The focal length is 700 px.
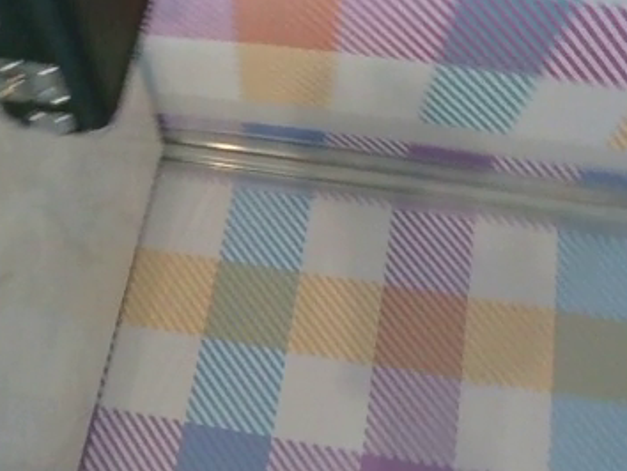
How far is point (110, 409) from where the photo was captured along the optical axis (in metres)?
0.664

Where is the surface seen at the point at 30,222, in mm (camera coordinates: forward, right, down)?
(423, -177, -9)

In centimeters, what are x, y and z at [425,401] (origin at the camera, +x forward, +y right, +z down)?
(68.6, 11.0, 16.3)

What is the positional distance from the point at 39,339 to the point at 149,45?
307 mm

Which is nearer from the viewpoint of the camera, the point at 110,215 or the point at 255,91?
the point at 110,215

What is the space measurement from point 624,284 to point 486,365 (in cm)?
17.3

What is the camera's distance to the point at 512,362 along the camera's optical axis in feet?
2.319

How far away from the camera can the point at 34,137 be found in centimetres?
41.1

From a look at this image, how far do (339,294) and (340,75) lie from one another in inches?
8.72

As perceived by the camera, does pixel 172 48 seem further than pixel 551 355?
No

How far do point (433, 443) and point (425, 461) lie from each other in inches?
0.73

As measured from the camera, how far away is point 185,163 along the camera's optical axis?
0.777 meters

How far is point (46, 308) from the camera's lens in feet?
1.533

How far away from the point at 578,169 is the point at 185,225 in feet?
1.345

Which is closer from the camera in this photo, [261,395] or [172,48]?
[172,48]

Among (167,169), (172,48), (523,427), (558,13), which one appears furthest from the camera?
(167,169)

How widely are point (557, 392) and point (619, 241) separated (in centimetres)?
18.2

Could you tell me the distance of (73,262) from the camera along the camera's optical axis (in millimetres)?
505

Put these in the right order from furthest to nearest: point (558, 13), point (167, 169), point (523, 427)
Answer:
point (167, 169) > point (523, 427) > point (558, 13)

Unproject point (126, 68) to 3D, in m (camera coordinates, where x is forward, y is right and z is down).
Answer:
(0.366, -0.099, -0.088)

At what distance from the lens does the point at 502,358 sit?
70.7 centimetres

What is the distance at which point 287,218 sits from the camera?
761 millimetres

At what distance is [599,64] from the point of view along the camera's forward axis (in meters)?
0.597
